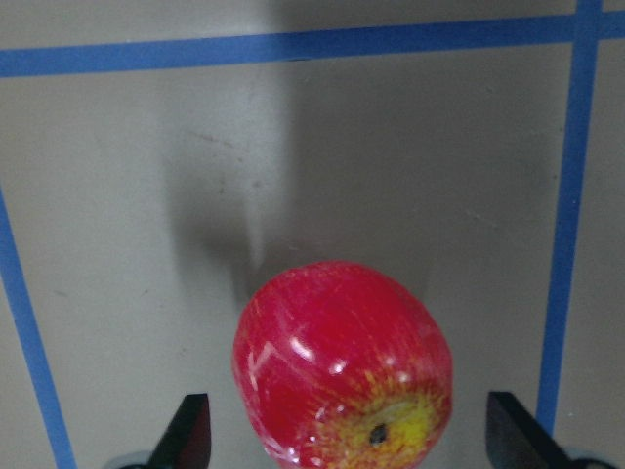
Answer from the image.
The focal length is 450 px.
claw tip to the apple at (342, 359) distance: 28 millimetres
